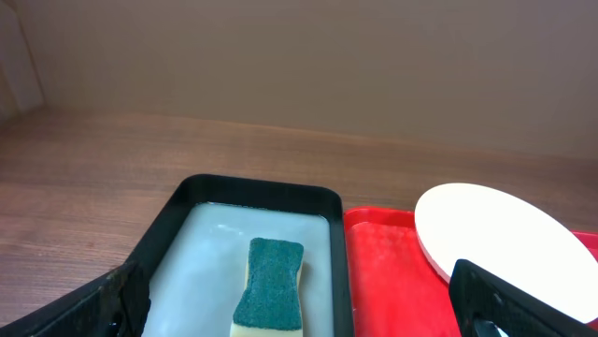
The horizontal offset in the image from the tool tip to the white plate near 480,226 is 22.6cm to the right.
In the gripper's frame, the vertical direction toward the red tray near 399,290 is down.
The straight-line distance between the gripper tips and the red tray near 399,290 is 24.2cm.
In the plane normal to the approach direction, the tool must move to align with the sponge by 2.5cm to the left and 13.0cm down.
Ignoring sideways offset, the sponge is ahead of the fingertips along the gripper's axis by 8.7cm.
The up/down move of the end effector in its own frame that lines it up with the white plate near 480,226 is 15.7cm down.
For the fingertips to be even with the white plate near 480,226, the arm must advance 23.7cm.
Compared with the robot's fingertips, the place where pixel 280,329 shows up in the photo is lower.
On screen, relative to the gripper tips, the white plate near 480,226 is higher.
